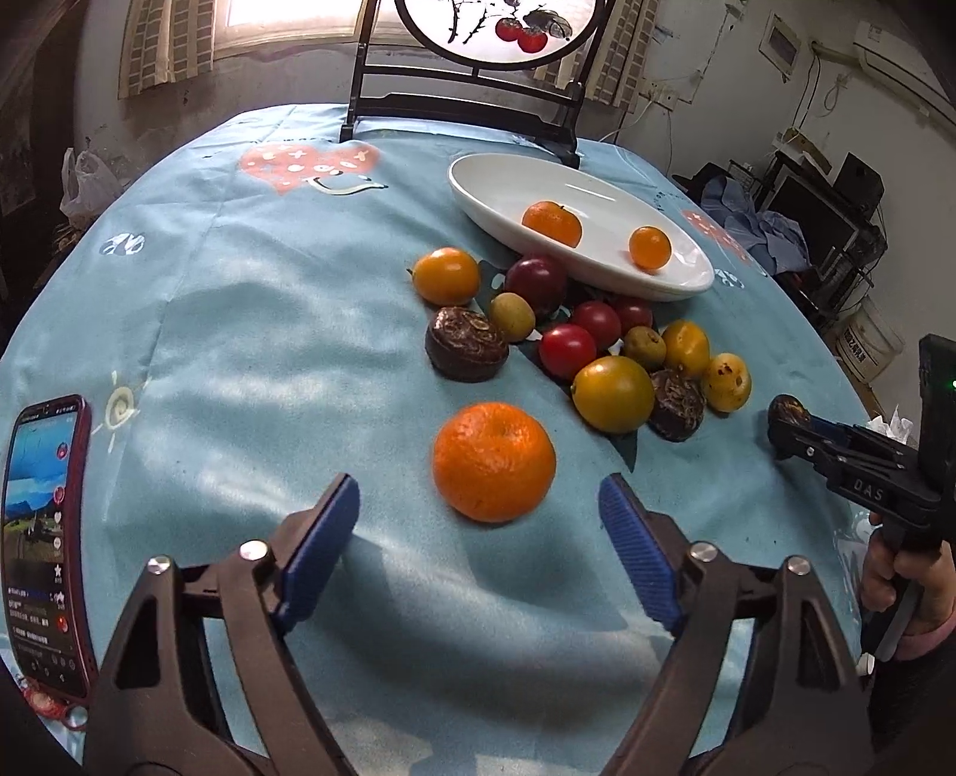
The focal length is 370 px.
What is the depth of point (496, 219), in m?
0.220
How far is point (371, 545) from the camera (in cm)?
11.9
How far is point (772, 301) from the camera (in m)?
0.373
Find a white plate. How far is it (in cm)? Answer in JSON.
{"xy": [496, 187], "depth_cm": 32.9}
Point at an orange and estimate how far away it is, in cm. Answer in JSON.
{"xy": [493, 456], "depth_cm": 11.8}
